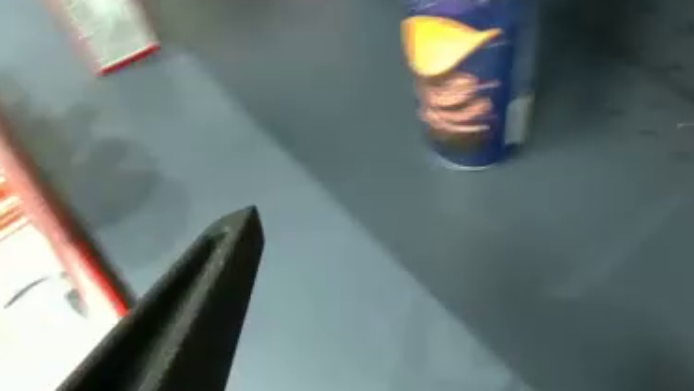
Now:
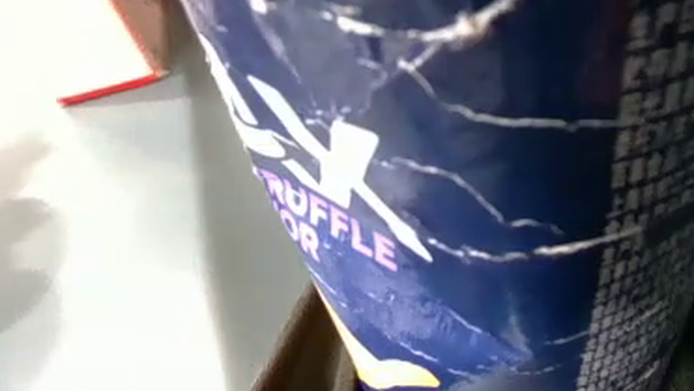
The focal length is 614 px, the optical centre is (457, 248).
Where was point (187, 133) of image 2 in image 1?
[194, 81]
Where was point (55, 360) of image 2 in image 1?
[196, 201]
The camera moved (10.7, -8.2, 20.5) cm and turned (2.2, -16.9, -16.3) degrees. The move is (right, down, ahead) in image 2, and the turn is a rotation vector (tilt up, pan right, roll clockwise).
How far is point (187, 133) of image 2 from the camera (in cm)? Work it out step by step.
Match in image 1: (194, 81)
Lens distortion: small
Without the rotation = (194, 81) rotated by (-2.2, 16.9, 16.3) degrees = (437, 78)
Disparity in x = 437 - 187 = 250 px
Pixels from centre = 437 - 457 = -20 px
Depth = (focal length × move right - pixels from centre × move ahead) / disparity = (614 × 10.7 - (-20) × 20.5) / 250 = (6569.8 - (-410)) / 250 = 6979.8 / 250 = 27.9 cm
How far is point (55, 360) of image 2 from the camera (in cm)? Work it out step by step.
Match in image 1: (196, 201)
Lens distortion: small
Without the rotation = (196, 201) rotated by (-2.2, 16.9, 16.3) degrees = (408, 186)
Disparity in x = 408 - 55 = 353 px
Pixels from centre = 408 - 457 = -49 px
Depth = (focal length × move right - pixels from centre × move ahead) / disparity = (614 × 10.7 - (-49) × 20.5) / 353 = (6569.8 - (-1004.5)) / 353 = 7574.3 / 353 = 21.5 cm
